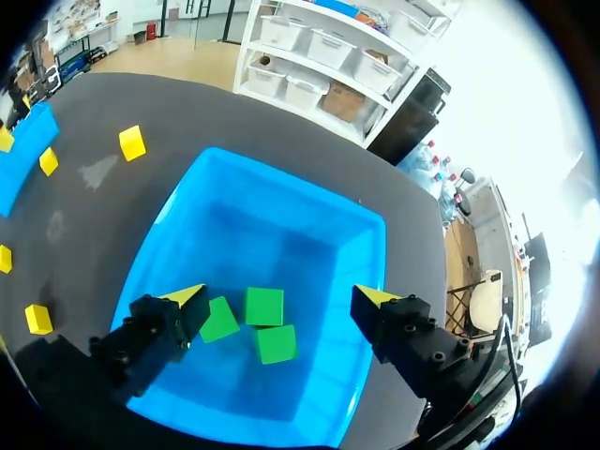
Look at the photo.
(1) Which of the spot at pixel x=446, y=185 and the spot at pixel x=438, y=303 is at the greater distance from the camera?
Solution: The spot at pixel x=446, y=185
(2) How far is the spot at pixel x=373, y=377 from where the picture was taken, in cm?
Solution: About 16.6 cm
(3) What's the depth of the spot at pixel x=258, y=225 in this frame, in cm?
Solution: About 20.3 cm
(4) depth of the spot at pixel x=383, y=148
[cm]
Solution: About 136.7 cm
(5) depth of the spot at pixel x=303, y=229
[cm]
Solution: About 20.2 cm
